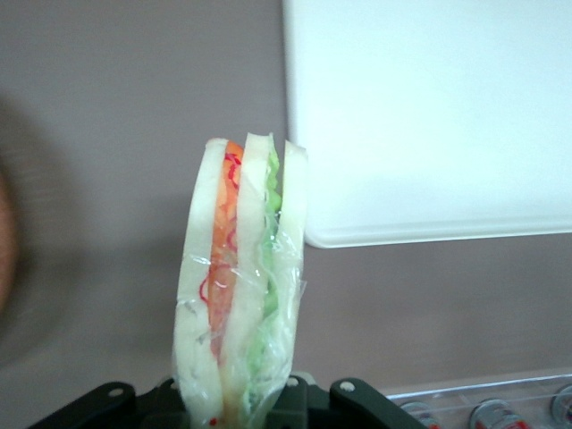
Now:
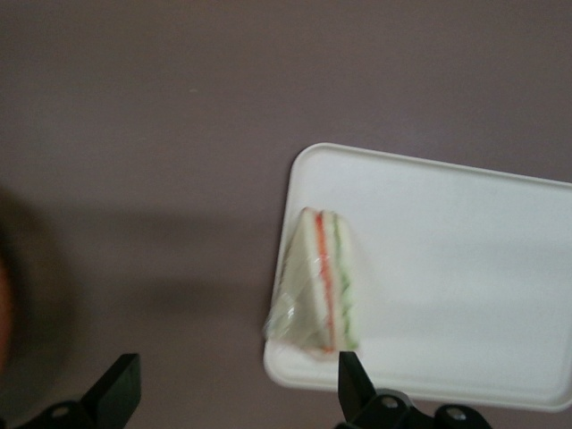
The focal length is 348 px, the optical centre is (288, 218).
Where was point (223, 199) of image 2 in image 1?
[211, 54]
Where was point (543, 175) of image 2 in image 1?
out of view
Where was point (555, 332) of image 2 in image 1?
out of view
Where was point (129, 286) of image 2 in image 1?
[125, 173]
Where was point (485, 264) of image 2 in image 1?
[513, 81]
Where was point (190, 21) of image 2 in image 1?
out of view
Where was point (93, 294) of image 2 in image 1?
[88, 189]
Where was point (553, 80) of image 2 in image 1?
out of view
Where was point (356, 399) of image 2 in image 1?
on the gripper
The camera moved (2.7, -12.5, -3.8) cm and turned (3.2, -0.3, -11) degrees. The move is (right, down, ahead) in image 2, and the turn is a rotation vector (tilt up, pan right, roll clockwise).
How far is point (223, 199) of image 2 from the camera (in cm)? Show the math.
Match in image 1: (211, 54)
Lens distortion: small
Without the rotation = (211, 54) rotated by (-3.2, 0.3, 11) degrees = (245, 66)
Parallax in y = 66 - 199 = -133 px
Pixels from centre = 66 - 218 = -152 px
Depth = (focal length * move down - pixels from centre * move ahead) / parallax = (348 * (-12.5) - (-152) * (-3.8)) / (-133) = (-4350 - 577.6) / (-133) = -4927.6 / (-133) = 37.0 cm
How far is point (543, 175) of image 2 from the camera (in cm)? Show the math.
Match in image 1: out of view, so can't triangulate
Estimated depth ≈ 39.1 cm
